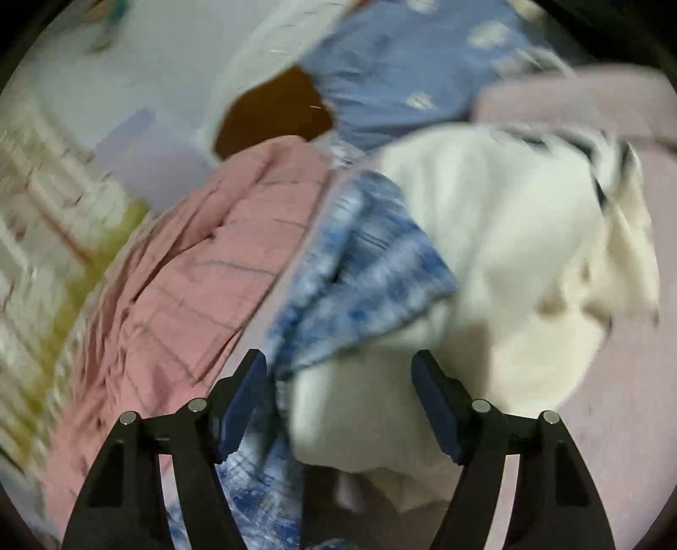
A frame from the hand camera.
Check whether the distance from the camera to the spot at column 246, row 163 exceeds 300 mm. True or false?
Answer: True
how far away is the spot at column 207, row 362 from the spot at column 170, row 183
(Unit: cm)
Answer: About 98.9 cm
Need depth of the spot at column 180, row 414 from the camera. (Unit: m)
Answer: About 0.062 m
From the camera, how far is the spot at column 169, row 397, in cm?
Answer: About 33.4 cm
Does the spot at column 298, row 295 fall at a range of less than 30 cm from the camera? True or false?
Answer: True
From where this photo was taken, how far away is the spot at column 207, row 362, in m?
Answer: About 0.372 m
